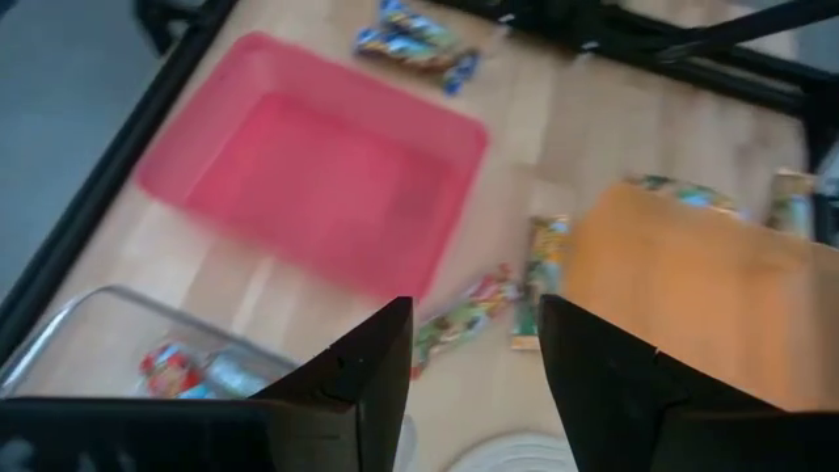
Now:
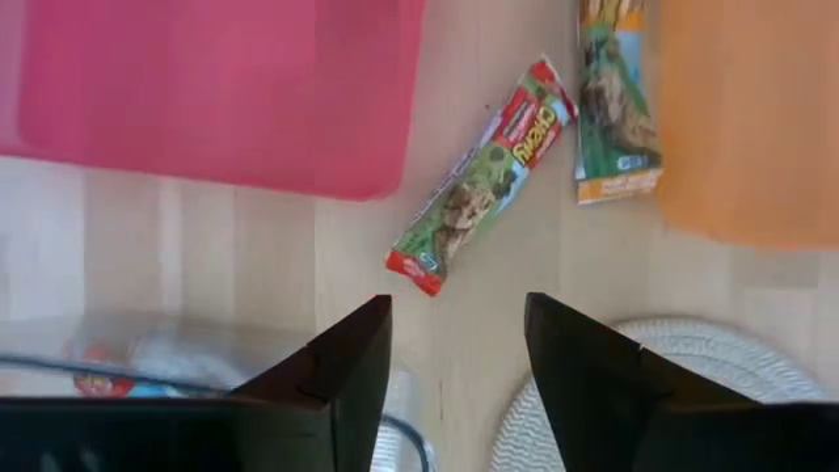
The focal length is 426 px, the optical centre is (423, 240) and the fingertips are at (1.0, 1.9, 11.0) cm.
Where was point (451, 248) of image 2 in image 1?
[433, 351]
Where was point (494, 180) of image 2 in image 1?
[466, 319]
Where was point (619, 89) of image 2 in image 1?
[544, 289]
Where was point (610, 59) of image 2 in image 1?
[541, 272]
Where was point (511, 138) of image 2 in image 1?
[480, 298]
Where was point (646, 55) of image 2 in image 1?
[560, 276]
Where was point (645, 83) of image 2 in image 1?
[558, 290]
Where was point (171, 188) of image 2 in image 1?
[265, 266]
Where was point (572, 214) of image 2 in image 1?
[506, 354]
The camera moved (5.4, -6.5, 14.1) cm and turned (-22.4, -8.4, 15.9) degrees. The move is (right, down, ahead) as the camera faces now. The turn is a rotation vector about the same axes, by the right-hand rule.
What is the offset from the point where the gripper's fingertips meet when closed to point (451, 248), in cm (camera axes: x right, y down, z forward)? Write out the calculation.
Same point in image 1: (433, 351)
Lens distortion: small
Without the rotation = (433, 351) rotated by (22.4, 8.4, -15.9) degrees = (502, 168)
Disparity in y = 168 − 248 = -80 px
Pixels from centre = 168 − 240 = -72 px
Depth = (focal length × move down − pixels from centre × move ahead) / disparity = (426 × (-6.5) − (-72) × 14.1) / (-80) = (-2769 − (-1015.2)) / (-80) = -1753.8 / (-80) = 21.9 cm
Right of the camera = (x − centre x) × depth / focal length = (451 − 423) × 21.9 / 426 = 1.4 cm
Down from the camera = (y − centre y) × depth / focal length = (248 − 240) × 21.9 / 426 = 0.4 cm
From the fingertips = (right, down, depth) − fingertips = (1.4, 0.4, 21.9) − (1.0, 1.9, 11.0) = (0.4, -1.5, 10.9) cm
Would the fingertips close on that exact spot? no
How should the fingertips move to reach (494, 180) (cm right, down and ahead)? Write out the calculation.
Same point in image 1: (466, 319)
Lens distortion: small
Without the rotation = (466, 319) rotated by (22.4, 8.4, -15.9) degrees = (529, 127)
Disparity in y = 127 − 180 = -53 px
Pixels from centre = 127 − 240 = -113 px
Depth = (focal length × move down − pixels from centre × move ahead) / disparity = (426 × (-6.5) − (-113) × 14.1) / (-53) = (-2769 − (-1593.3)) / (-53) = -1175.7 / (-53) = 22.2 cm
Right of the camera = (x − centre x) × depth / focal length = (494 − 423) × 22.2 / 426 = 3.7 cm
Down from the camera = (y − centre y) × depth / focal length = (180 − 240) × 22.2 / 426 = -3.1 cm
From the fingertips = (right, down, depth) − fingertips = (3.7, -3.1, 22.2) − (1.0, 1.9, 11.0) = (2.7, -5.0, 11.2) cm
Would the fingertips close on that exact spot? no
